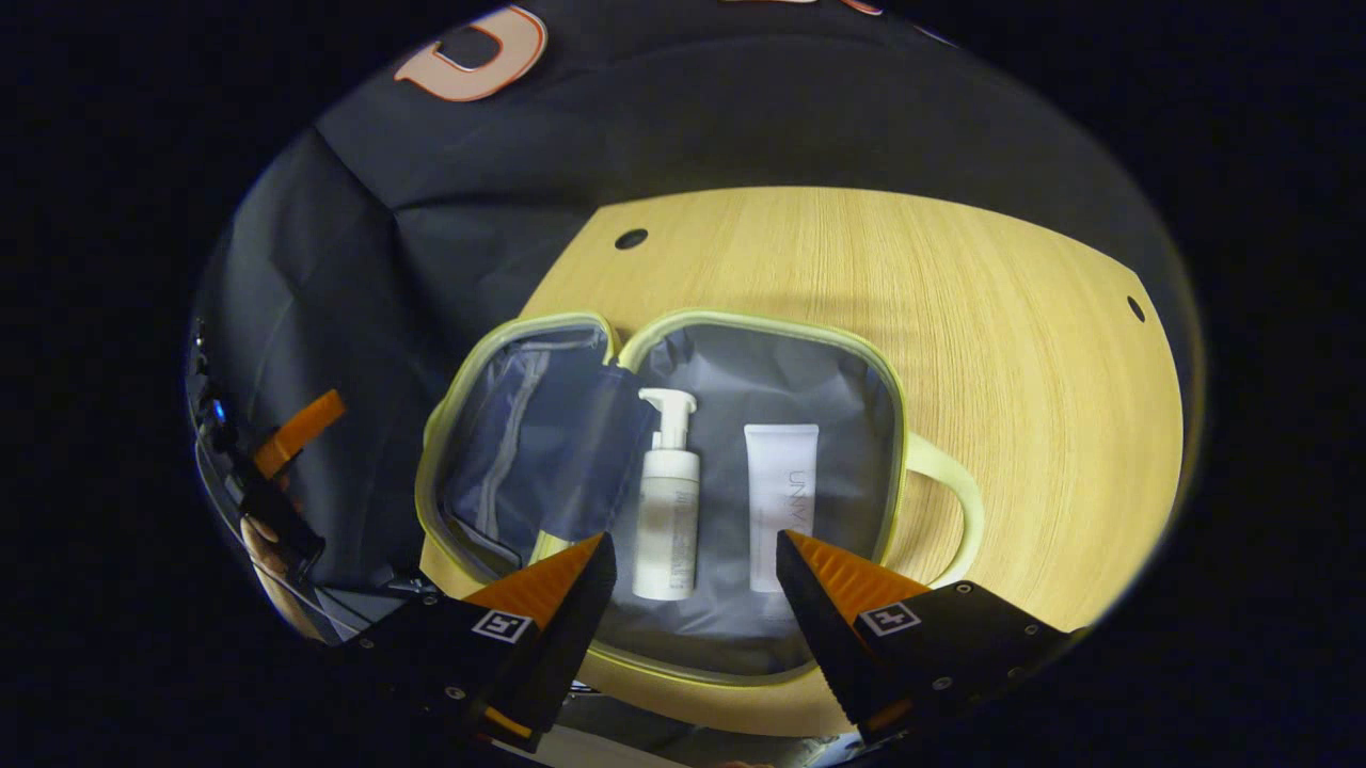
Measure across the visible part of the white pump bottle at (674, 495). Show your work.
Real size ≈ 4.2 cm
Opposite edges: (639, 494), (698, 496)
Size in pixels = √((698 − 639)² + (496 − 494)²) = 59 px
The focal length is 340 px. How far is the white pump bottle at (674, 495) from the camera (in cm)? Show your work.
Depth = focal length × real size ÷ size in pixels = 340 × 4.2 ÷ 59 = 24.2 cm
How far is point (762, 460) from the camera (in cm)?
24.7
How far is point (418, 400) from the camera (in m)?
0.696
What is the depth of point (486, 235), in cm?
58.0
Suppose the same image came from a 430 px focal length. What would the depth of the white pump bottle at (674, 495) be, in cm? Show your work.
Depth = focal length × real size ÷ size in pixels = 430 × 4.2 ÷ 59 = 30.6 cm
